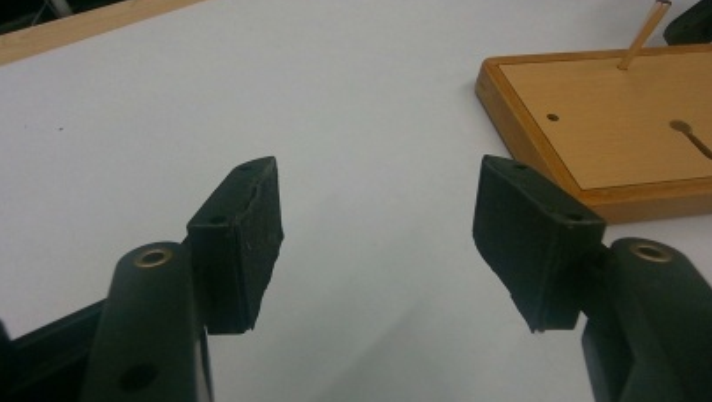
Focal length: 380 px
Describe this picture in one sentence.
A dark two-fingered gripper is held open over a white surface, with part of a wooden board that has holes and a peg in it at the upper right.

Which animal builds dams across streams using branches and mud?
the beaver

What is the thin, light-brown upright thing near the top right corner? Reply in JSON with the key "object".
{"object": "wooden peg"}

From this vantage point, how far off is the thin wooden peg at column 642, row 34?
22.9 centimetres

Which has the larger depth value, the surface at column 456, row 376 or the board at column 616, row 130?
the board at column 616, row 130

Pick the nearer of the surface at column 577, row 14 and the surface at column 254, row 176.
the surface at column 254, row 176

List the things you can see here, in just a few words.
gripper fingers, wooden board, peg, white surface, wooden edge

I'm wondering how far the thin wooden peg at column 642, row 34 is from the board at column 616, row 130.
7.4 centimetres

